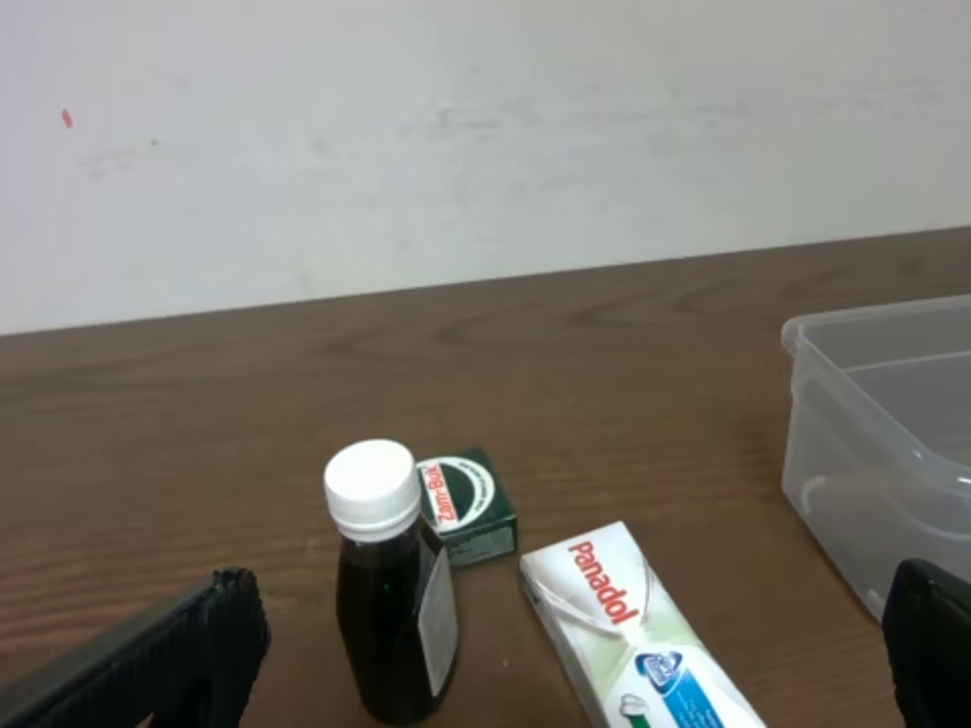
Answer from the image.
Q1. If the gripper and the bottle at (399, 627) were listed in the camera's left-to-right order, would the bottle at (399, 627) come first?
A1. yes

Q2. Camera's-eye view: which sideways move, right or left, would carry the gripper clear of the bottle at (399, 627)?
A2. right

